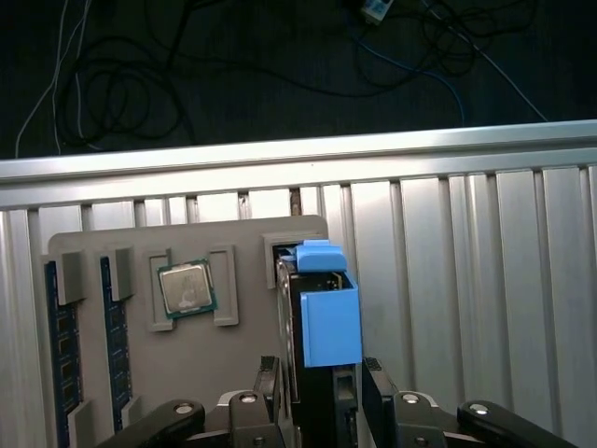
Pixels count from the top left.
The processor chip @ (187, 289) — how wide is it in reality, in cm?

I'd say 3.5 cm.

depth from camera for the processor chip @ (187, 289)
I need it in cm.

Its depth is about 26.3 cm.

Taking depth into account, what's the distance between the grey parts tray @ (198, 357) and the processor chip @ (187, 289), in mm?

Close to 54 mm.

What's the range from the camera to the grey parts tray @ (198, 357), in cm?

27.6 cm, roughly.

